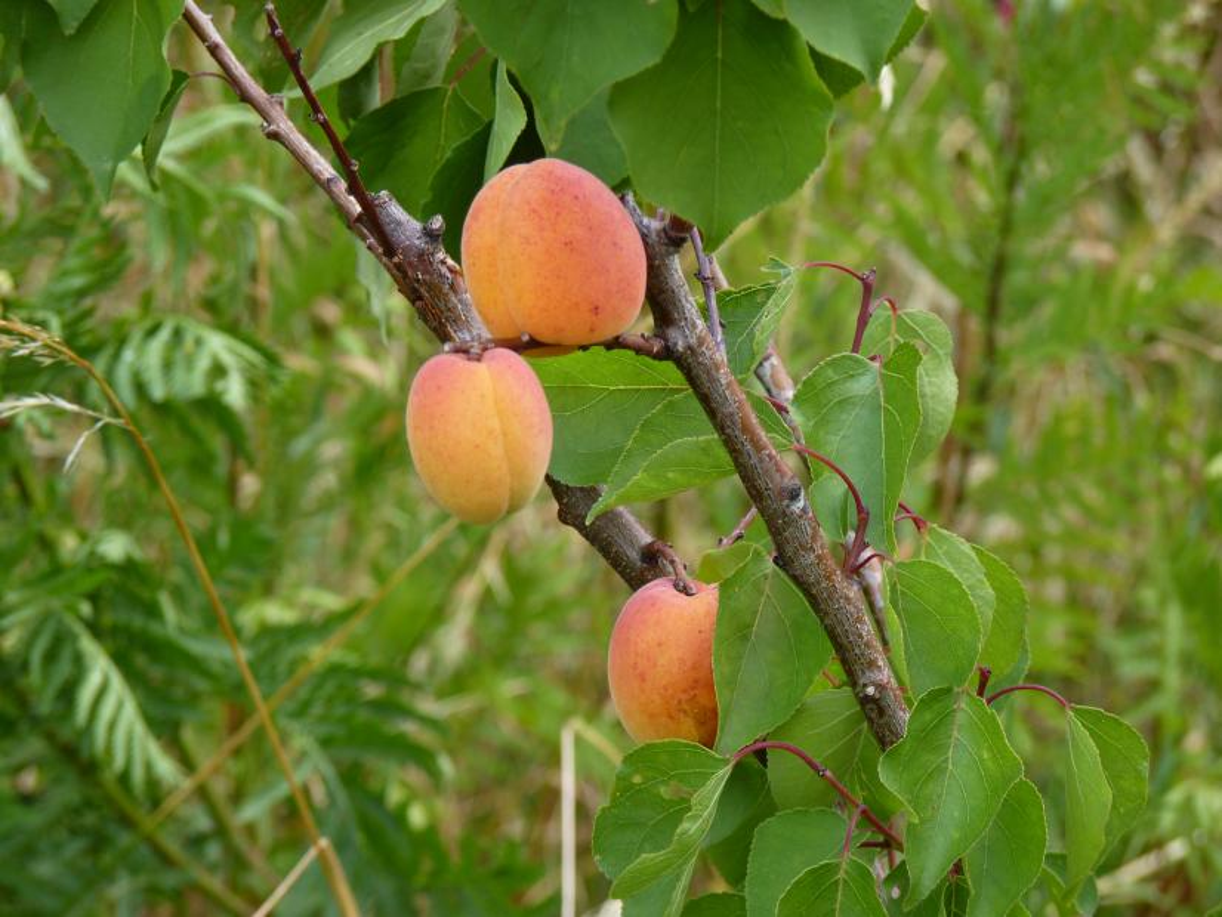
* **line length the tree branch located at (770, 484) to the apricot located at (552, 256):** 3 inches.
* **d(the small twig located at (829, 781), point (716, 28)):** 8 inches.
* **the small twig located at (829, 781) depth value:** 22 inches.
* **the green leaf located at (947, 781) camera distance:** 21 inches.
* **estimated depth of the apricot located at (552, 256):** 19 inches.
